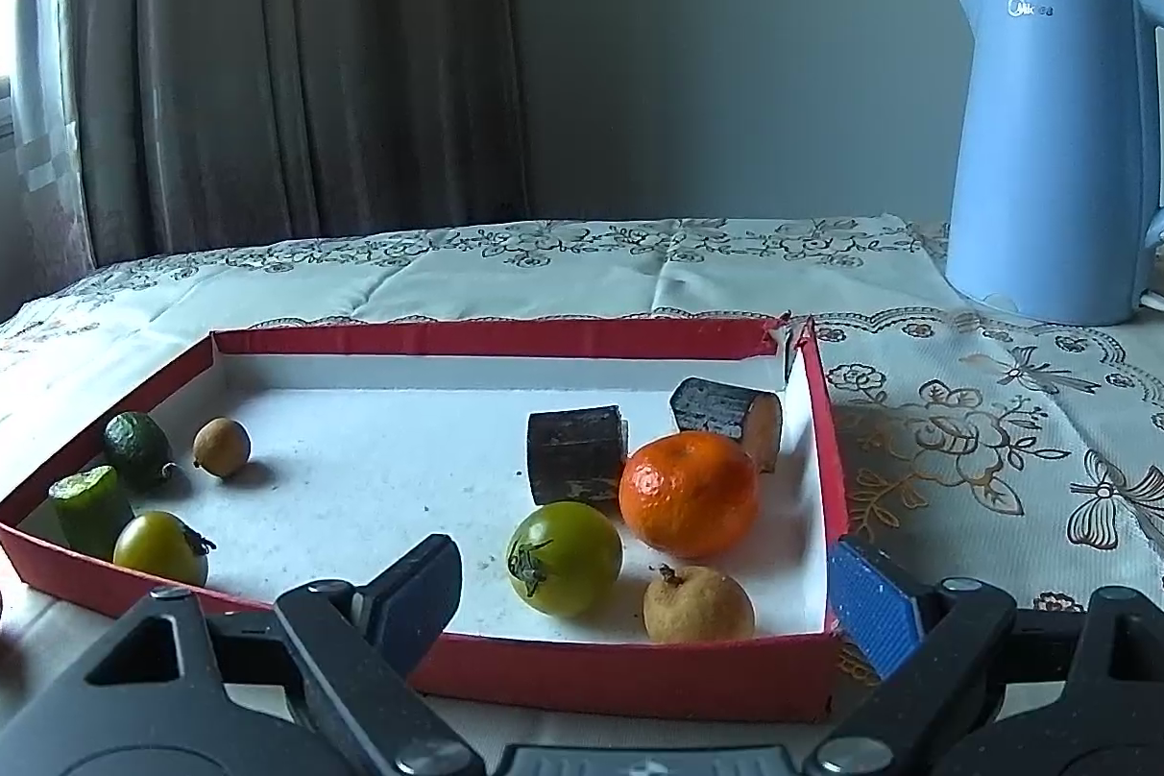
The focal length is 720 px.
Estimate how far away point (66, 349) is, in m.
0.438
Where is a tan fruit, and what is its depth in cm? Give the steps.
Pixel: (698, 602)
Edges: (642, 604), (752, 604)
Span in pixels = 752 - 642 = 110 px
Actual span ≈ 2.9 cm
Distance = focal length · actual span / span in pixels = 720 · 2.9 / 110 = 19.0 cm
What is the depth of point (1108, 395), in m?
0.312
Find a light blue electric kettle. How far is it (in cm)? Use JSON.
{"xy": [1076, 149], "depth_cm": 36.5}
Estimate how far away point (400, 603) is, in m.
0.100
